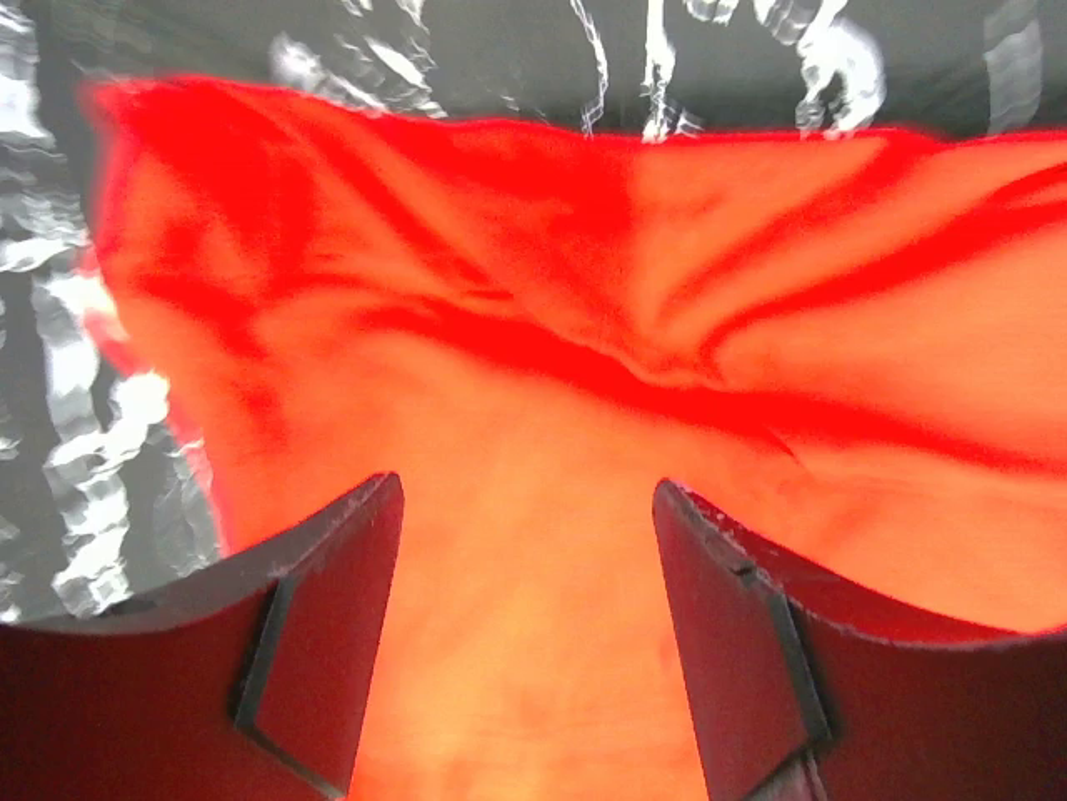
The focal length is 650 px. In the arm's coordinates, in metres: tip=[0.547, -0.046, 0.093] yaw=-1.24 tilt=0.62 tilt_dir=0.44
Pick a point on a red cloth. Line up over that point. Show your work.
Red cloth: pixel (539, 321)
Where the gripper would land: (547, 407)
Offset right in the picture ≈ -0.004 m
Offset up in the picture ≈ 0.030 m
Picture right, in the arm's axes = (cos(yaw), sin(yaw)) = (cos(-1.24), sin(-1.24)) = (0.325, -0.946)
Picture up, in the arm's axes = (-sin(yaw), cos(yaw)) = (0.946, 0.325)
Move = offset right × picture right + offset up × picture up = -0.004 × (0.325, -0.946) + 0.030 × (0.946, 0.325) = (0.027, 0.014) m
Target = tip + move = (0.547, -0.046) + (0.027, 0.014) = (0.574, -0.032) m
Length of the move = √(0.027² + 0.014²) = 0.030 m
Lined up already (within 0.02 m)? 0.030 ≥ 0.02, so no
